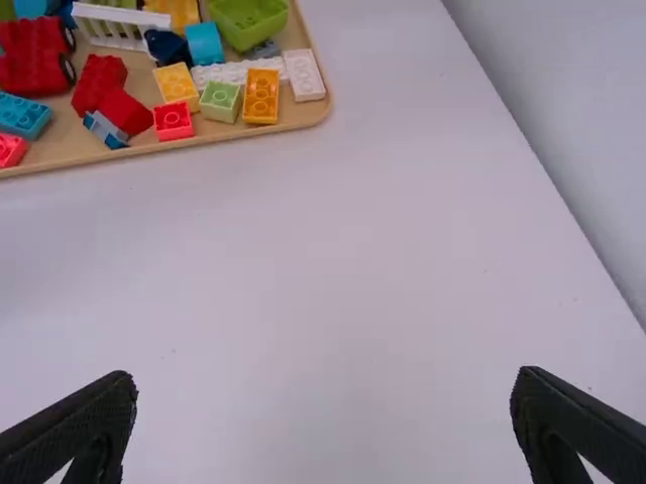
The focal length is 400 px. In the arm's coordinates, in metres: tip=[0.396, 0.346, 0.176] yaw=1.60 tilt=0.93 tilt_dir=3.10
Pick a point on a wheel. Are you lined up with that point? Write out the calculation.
Wheel: at (68, 70)
Spot straight below the gripper: (301, 429)
Gap right in the picture ~ -0.237 m
Gap up in the picture ~ 0.317 m
Picture right, in the arm's axes = (cos(yaw), sin(yaw)) = (cos(1.60), sin(1.60)) = (-0.029, 1.000)
Picture up, in the arm's axes = (-sin(yaw), cos(yaw)) = (-1.000, -0.029)
Move = gap right * picture right + gap up * picture up = -0.237 * (-0.029, 1.000) + 0.317 * (-1.000, -0.029) = (-0.310, -0.246) m
New position = tip + move = (0.396, 0.346) + (-0.310, -0.246) = (0.086, 0.100) m
Distance to move = sqrt((-0.310)**2 + (-0.246)**2) = 0.396 m
Lined up (within 0.02 m)? 0.396 >= 0.02, so no
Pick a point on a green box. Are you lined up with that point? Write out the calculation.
Green box: at (247, 22)
Spot straight below the gripper: (301, 429)
Gap right in the picture ~ -0.068 m
Gap up in the picture ~ 0.395 m
Picture right, in the arm's axes = (cos(yaw), sin(yaw)) = (cos(1.60), sin(1.60)) = (-0.029, 1.000)
Picture up, in the arm's axes = (-sin(yaw), cos(yaw)) = (-1.000, -0.029)
Move = gap right * picture right + gap up * picture up = -0.068 * (-0.029, 1.000) + 0.395 * (-1.000, -0.029) = (-0.393, -0.079) m
New position = tip + move = (0.396, 0.346) + (-0.393, -0.079) = (0.003, 0.267) m
Distance to move = sqrt((-0.393)**2 + (-0.079)**2) = 0.401 m
Lined up (within 0.02 m)? 0.401 >= 0.02, so no
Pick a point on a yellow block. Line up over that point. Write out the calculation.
Yellow block: at (174, 78)
Spot straight below the gripper: (301, 429)
Gap right in the picture ~ -0.131 m
Gap up in the picture ~ 0.307 m
Picture right, in the arm's axes = (cos(yaw), sin(yaw)) = (cos(1.60), sin(1.60)) = (-0.029, 1.000)
Picture up, in the arm's axes = (-sin(yaw), cos(yaw)) = (-1.000, -0.029)
Move = gap right * picture right + gap up * picture up = -0.131 * (-0.029, 1.000) + 0.307 * (-1.000, -0.029) = (-0.303, -0.140) m
New position = tip + move = (0.396, 0.346) + (-0.303, -0.140) = (0.093, 0.206) m
Distance to move = sqrt((-0.303)**2 + (-0.140)**2) = 0.334 m
Lined up to begin with (within 0.02 m)? 0.334 >= 0.02, so no
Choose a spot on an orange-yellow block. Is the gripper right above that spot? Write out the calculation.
Orange-yellow block: at (263, 81)
Spot straight below the gripper: (301, 429)
Gap right in the picture ~ -0.046 m
Gap up in the picture ~ 0.314 m
Picture right, in the arm's axes = (cos(yaw), sin(yaw)) = (cos(1.60), sin(1.60)) = (-0.029, 1.000)
Picture up, in the arm's axes = (-sin(yaw), cos(yaw)) = (-1.000, -0.029)
Move = gap right * picture right + gap up * picture up = -0.046 * (-0.029, 1.000) + 0.314 * (-1.000, -0.029) = (-0.313, -0.055) m
New position = tip + move = (0.396, 0.346) + (-0.313, -0.055) = (0.083, 0.291) m
Distance to move = sqrt((-0.313)**2 + (-0.055)**2) = 0.318 m
Lined up (within 0.02 m)? 0.318 >= 0.02, so no
